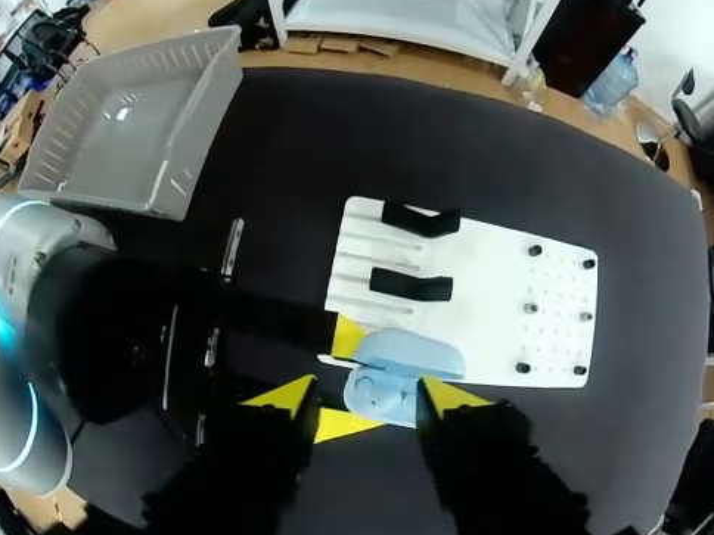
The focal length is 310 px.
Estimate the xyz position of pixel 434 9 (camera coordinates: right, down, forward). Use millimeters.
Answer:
(363, -1306, 1135)

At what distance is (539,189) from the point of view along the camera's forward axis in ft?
1.02

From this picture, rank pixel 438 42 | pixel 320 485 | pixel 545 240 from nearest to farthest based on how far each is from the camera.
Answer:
pixel 320 485 < pixel 545 240 < pixel 438 42

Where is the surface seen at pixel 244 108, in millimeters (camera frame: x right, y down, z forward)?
(-140, -193, 328)

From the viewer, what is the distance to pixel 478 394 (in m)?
0.27

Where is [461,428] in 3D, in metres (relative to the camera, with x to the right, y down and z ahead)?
(0.032, 0.050, 0.084)

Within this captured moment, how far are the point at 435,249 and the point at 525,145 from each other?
190 mm

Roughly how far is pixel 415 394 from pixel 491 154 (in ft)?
0.97

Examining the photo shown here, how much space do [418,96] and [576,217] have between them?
0.792 feet

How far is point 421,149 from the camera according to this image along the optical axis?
31.6 centimetres

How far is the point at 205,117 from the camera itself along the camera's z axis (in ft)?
0.93

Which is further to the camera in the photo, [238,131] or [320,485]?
[238,131]

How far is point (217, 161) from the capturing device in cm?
31.4

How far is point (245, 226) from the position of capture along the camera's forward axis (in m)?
0.30

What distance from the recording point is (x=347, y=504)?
0.808 feet

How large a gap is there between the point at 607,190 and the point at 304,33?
5.022 ft

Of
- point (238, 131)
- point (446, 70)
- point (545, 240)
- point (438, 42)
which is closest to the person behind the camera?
point (545, 240)

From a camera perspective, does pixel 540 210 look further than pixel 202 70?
No

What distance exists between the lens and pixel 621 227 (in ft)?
1.00

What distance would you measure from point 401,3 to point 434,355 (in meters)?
1.72

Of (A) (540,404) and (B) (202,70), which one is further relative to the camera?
(B) (202,70)

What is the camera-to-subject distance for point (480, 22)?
112.5cm

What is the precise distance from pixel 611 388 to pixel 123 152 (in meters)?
0.71
